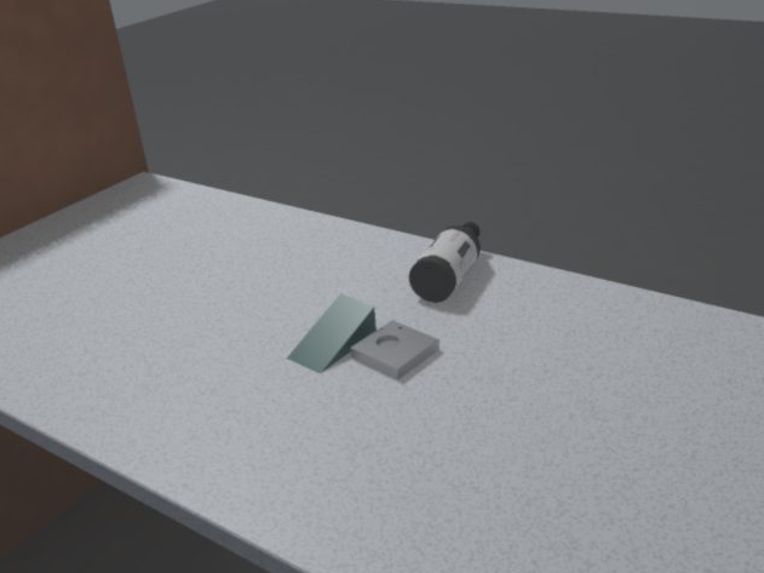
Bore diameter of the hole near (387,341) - 3 centimeters
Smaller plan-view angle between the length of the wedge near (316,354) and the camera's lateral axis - 51 degrees
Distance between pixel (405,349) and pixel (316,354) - 11 centimeters
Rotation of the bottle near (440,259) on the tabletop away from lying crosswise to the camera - 65 degrees
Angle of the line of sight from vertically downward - 60 degrees
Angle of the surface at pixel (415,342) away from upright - 90 degrees
